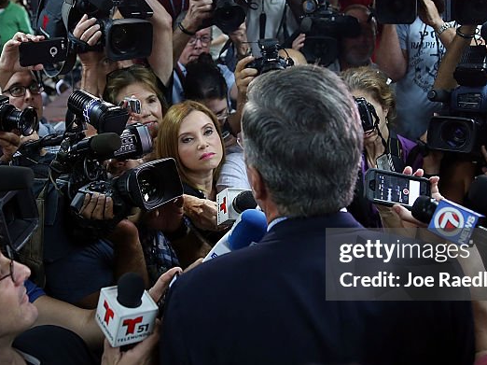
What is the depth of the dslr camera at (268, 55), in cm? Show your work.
Edges: (262, 40), (286, 68)
Physical size: about 14.4 cm
Size in pixels = sqrt((286 - 262)^2 + (68 - 40)^2) = 37 px
Focal length: about 580 px
Depth = focal length * physical size / size in pixels = 580 * 14.4 / 37 = 225.7 cm
